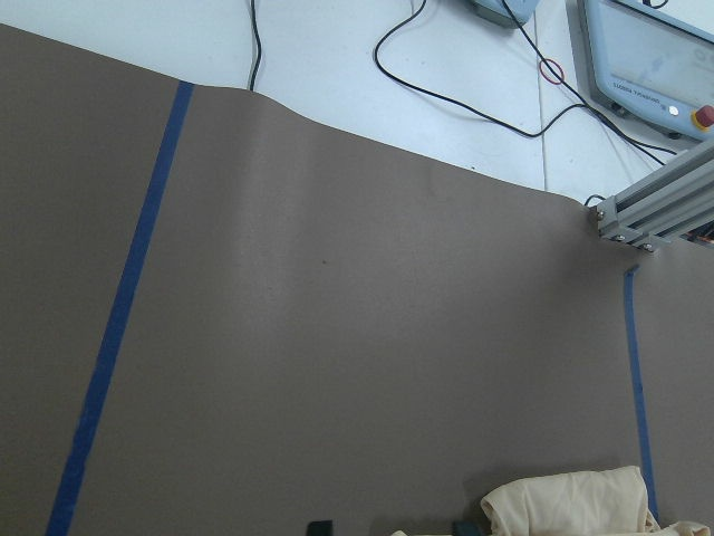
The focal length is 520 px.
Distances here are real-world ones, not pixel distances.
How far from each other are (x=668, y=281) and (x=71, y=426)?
498 mm

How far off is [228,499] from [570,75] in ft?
2.282

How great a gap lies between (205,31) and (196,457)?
0.429 m

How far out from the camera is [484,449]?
0.360 meters

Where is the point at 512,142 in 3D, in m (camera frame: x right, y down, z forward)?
(0.190, -0.158, 0.636)

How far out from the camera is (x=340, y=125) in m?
0.549

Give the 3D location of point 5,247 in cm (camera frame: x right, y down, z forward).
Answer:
(-20.3, -1.4, 29.8)

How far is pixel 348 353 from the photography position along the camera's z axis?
0.350 meters

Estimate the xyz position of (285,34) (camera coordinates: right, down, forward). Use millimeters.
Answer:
(-80, -260, 569)

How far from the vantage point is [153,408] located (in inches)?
11.64

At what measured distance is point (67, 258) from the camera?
1.010 feet

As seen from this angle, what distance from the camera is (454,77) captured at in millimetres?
640

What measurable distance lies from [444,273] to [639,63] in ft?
1.864

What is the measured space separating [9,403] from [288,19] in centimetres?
47.7

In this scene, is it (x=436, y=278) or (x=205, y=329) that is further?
(x=436, y=278)

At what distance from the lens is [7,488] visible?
259 mm

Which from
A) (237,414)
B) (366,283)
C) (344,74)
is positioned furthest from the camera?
(344,74)

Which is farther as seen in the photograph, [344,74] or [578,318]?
[344,74]

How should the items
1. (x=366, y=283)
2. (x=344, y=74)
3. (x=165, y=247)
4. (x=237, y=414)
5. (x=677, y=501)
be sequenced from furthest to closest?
(x=344, y=74), (x=677, y=501), (x=366, y=283), (x=165, y=247), (x=237, y=414)

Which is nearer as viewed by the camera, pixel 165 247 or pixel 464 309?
pixel 165 247

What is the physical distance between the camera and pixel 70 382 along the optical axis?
0.286 meters

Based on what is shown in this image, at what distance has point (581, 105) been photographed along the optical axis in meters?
0.708

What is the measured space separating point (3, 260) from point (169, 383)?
117 millimetres
